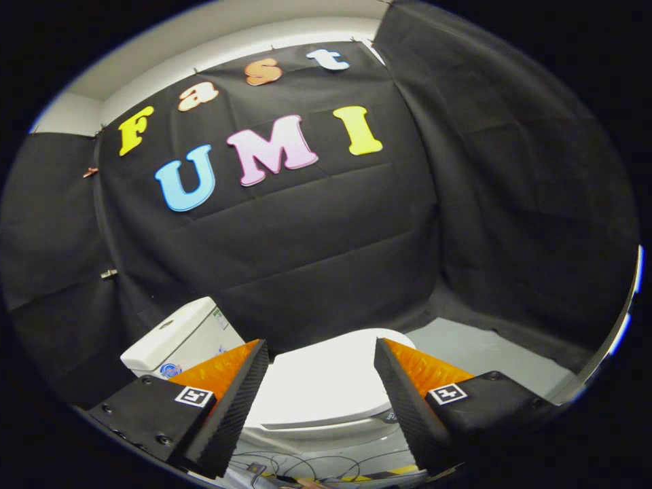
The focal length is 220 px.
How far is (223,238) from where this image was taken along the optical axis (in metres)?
0.878

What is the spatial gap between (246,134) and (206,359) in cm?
101.2

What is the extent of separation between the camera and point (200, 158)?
33.77 inches

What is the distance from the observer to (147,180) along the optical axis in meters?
0.828

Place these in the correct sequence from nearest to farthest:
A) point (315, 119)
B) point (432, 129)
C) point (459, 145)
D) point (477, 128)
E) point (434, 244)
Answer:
1. point (477, 128)
2. point (459, 145)
3. point (432, 129)
4. point (315, 119)
5. point (434, 244)

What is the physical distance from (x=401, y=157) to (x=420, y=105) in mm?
336

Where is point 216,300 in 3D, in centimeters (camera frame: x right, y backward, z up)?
(-49.5, -88.8, -28.5)

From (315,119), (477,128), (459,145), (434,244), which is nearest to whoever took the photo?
(477,128)

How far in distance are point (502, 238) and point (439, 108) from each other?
2.229 feet

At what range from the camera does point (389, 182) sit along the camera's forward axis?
3.006 feet

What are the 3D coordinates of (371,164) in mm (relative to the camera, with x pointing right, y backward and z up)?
(201, -905, 406)

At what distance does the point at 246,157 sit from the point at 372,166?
1.830 ft

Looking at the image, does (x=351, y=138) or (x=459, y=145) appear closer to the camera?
(x=459, y=145)

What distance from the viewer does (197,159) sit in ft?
2.811

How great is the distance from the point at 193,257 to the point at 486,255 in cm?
126.5

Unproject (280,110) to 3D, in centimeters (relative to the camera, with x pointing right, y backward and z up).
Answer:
(-21.7, -87.4, 74.6)

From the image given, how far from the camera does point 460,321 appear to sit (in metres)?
0.799

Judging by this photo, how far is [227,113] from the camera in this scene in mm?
860

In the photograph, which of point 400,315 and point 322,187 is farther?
point 400,315

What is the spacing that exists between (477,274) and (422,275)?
280 millimetres

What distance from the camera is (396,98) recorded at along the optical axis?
2.794 ft

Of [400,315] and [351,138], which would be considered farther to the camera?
[400,315]

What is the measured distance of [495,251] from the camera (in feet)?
2.345
